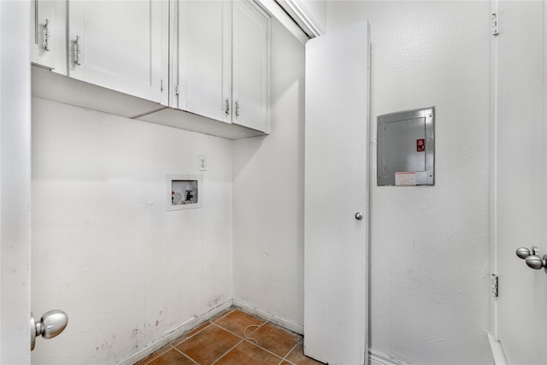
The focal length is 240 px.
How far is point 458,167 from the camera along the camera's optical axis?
4.38 ft

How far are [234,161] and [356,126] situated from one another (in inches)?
48.8

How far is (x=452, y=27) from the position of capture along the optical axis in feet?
4.45

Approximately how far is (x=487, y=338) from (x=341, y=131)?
135 cm

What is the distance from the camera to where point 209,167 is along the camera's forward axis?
7.13 feet

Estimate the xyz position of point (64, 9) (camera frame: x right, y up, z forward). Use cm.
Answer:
(-87, 72, 102)

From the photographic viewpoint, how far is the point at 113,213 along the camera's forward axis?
155 centimetres

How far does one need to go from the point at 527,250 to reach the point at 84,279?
2055 mm

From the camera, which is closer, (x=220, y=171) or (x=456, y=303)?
(x=456, y=303)

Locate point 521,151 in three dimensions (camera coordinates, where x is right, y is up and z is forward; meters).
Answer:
(0.94, 0.12, 0.93)

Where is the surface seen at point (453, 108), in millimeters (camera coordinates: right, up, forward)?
(995, 411, 1353)

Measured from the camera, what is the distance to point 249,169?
89.0 inches

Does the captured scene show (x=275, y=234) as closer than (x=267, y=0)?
No

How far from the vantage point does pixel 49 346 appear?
4.29 ft

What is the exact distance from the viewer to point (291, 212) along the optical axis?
2.02 m

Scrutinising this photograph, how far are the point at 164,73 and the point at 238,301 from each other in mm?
2013

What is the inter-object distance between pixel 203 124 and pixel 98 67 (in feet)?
2.47

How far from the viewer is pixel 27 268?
0.39 m

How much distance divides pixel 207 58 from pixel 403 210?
1.57 m

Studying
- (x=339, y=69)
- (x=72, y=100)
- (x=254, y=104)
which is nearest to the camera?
(x=72, y=100)

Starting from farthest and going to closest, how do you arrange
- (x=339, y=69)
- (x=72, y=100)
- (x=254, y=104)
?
(x=254, y=104) > (x=339, y=69) > (x=72, y=100)

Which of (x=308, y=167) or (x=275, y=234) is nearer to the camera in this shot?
(x=308, y=167)

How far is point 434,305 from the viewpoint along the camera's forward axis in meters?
1.40
